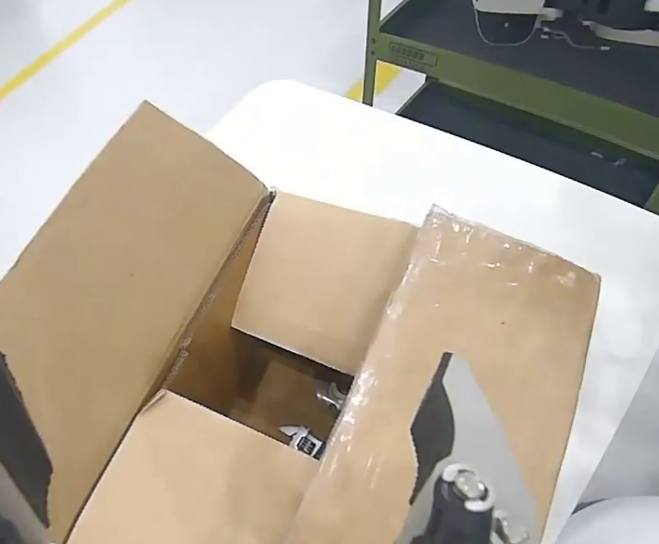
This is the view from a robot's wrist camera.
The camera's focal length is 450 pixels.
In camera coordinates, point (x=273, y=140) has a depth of 65.4 cm.
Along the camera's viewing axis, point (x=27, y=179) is 155.5 cm out.
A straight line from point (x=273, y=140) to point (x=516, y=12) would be 39.9 cm long.
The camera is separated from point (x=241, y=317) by 36.0 cm.
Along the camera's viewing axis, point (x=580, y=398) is 44.3 cm out.
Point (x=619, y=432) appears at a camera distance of 104.2 cm.
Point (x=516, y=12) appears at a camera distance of 30.3 cm.
